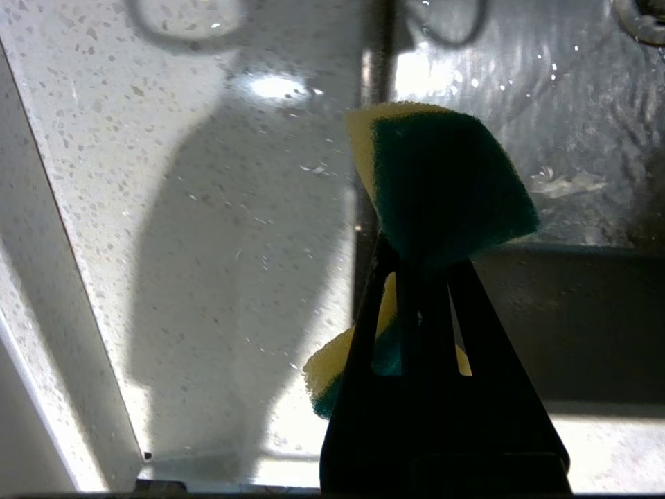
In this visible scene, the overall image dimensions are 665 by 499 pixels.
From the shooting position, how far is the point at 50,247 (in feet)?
0.80

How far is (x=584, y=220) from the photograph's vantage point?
1.473 ft

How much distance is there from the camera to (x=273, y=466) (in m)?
0.35

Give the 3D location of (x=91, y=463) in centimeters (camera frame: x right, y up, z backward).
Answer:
(-15.5, -13.8, -30.0)

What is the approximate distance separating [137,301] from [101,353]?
49mm

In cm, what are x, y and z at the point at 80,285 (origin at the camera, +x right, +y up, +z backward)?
(-14.2, -2.1, -26.7)

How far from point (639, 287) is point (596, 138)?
156 millimetres

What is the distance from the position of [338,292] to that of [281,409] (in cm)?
11.0

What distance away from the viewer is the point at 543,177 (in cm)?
43.3

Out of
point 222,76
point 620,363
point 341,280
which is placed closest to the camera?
point 222,76

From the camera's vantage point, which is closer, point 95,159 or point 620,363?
point 95,159

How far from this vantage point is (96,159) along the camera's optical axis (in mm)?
230

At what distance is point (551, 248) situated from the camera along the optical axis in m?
0.47

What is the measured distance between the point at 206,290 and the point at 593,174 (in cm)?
38.2

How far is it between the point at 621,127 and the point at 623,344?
0.20 meters

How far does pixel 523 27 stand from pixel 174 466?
18.21 inches

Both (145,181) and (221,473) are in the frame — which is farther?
(221,473)

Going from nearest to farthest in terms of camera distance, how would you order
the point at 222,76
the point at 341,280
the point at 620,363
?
the point at 222,76 < the point at 341,280 < the point at 620,363

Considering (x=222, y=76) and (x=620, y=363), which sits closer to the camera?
(x=222, y=76)

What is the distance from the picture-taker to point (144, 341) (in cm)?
29.4

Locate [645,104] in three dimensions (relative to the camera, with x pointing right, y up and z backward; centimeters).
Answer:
(29.1, 13.6, -39.0)

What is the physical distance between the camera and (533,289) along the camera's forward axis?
0.42 metres

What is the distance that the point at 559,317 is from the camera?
39.0cm
